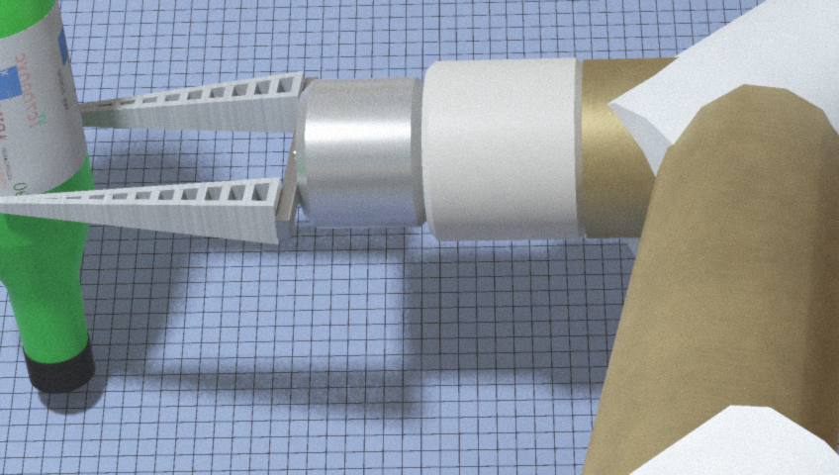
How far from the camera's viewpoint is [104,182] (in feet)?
3.68

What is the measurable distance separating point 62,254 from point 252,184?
101 mm

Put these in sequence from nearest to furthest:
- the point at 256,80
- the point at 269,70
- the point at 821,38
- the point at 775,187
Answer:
the point at 775,187
the point at 821,38
the point at 256,80
the point at 269,70

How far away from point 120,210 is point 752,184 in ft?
0.88

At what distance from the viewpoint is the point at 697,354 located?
2.235 ft

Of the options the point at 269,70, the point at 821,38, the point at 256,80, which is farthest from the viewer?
the point at 269,70

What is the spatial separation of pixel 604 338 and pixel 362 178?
0.18 m

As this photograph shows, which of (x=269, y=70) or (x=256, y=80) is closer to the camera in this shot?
(x=256, y=80)

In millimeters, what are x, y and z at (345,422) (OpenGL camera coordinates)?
(-33, -83, -1038)

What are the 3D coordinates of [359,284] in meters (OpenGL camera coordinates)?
(-0.028, -0.022, -1.080)

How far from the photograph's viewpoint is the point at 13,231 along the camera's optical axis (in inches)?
37.76

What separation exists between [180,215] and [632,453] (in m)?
0.34

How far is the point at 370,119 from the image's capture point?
930 mm

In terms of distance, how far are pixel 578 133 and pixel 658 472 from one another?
13.21 inches

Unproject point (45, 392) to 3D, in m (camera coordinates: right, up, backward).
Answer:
(-0.167, -0.069, -1.032)

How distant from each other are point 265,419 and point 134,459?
61mm

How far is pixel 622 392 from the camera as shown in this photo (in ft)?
2.25

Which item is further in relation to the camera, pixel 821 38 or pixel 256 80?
pixel 256 80

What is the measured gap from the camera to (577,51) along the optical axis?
3.795 feet

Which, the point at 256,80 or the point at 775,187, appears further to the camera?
the point at 256,80

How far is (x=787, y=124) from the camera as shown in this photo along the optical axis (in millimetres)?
864

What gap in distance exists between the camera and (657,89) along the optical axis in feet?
2.97

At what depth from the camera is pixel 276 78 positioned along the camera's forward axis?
0.99 metres
